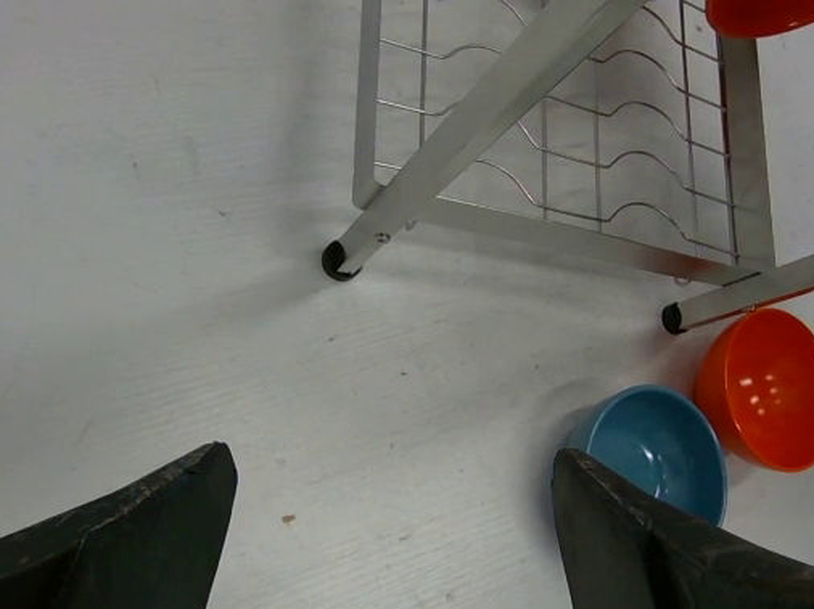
Answer right or left: where is the orange bowl at (766, 384) relative to the dish rack at (591, 129) in the photo? Answer: right
The spot occupied by the dish rack at (591, 129) is where the blue bowl at (647, 433) needs to end up; what move in the camera's left/right, up/down and forward/back directions gets it there? Use centimetres. Answer: left: 2.7 cm, up: 22.4 cm, forward: 4.0 cm
Down or up: in the picture, where is the orange bowl at (766, 384) compared with the dish rack at (591, 129)? Answer: down
Would the gripper's fingertips stop short of the orange bowl at (766, 384) on a forward move of 10 cm? True or false? Answer: true
